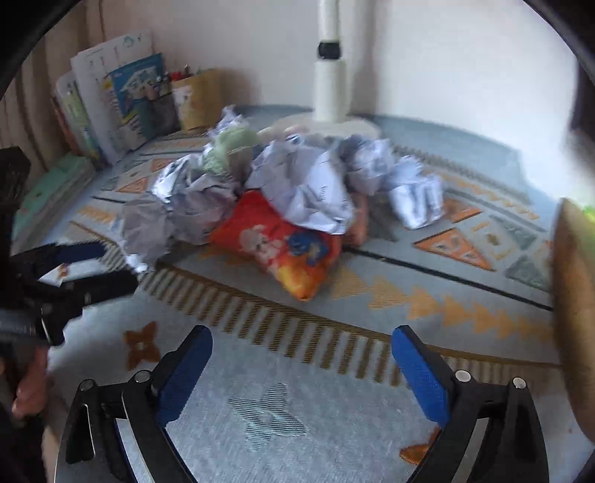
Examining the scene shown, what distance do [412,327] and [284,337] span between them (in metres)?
0.069

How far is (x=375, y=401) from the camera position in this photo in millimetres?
90

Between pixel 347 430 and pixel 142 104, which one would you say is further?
pixel 142 104

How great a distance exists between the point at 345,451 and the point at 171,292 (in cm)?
13.4

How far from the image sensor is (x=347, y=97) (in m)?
0.248

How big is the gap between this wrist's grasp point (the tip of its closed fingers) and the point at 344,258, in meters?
0.050

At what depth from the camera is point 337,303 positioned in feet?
0.404

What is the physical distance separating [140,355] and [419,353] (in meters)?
0.147

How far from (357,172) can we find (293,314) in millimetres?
111

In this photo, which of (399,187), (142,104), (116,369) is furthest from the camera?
(142,104)

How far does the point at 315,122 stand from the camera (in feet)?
0.836

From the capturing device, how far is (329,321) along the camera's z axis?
117 mm

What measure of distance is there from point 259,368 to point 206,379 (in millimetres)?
29

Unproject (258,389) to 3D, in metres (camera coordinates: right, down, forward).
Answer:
(-0.020, 0.061, 0.097)

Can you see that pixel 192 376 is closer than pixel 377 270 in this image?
Yes

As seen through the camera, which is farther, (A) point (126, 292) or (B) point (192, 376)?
(A) point (126, 292)

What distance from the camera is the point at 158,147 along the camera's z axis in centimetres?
30.2

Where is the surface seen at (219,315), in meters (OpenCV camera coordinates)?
(-0.046, 0.029, 0.121)

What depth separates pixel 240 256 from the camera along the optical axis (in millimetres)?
146

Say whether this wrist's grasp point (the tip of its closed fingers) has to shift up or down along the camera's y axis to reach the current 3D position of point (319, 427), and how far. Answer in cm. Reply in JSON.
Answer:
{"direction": "down", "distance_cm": 3.8}

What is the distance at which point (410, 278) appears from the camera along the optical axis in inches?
5.11

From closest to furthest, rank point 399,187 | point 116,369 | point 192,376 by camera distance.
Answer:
point 192,376 → point 116,369 → point 399,187

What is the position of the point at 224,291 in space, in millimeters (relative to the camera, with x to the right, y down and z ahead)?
(-45, 17, 131)

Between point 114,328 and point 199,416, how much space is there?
8.8 centimetres

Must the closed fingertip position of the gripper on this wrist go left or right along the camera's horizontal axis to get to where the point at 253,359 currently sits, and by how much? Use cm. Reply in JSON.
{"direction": "left", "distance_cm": 2.4}

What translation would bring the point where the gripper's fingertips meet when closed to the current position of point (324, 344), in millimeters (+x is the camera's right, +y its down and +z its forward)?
(11, 5, -20)

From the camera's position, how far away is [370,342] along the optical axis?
10.9 centimetres
